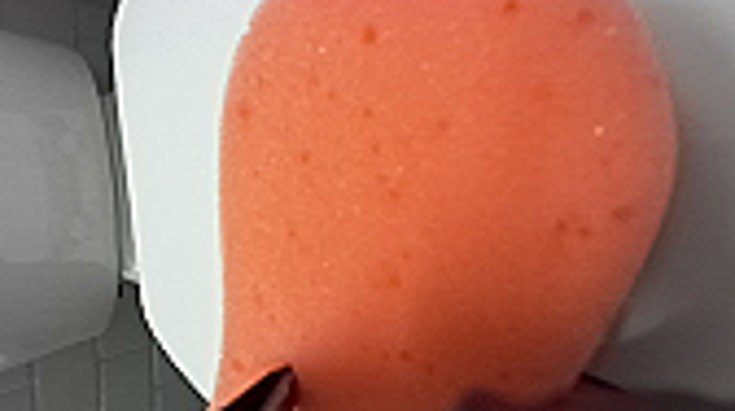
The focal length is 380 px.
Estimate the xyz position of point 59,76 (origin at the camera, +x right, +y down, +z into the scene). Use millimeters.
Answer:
(-258, -115, 328)

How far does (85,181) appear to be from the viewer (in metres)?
0.333

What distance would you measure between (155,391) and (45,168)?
501 mm

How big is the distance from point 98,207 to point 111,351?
0.380 m

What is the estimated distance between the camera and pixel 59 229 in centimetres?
32.1

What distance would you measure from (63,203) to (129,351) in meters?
0.400

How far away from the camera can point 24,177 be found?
0.307 meters

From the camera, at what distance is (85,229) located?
13.11 inches

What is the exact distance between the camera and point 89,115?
13.38 inches

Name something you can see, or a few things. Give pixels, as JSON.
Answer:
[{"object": "sponge", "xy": [439, 207]}]

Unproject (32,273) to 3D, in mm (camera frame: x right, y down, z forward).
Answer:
(-270, 54, 315)

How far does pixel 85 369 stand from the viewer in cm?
57.3

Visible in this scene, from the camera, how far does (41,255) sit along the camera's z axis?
0.314 metres

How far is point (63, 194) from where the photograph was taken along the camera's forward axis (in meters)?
0.323

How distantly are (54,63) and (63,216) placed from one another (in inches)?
5.25
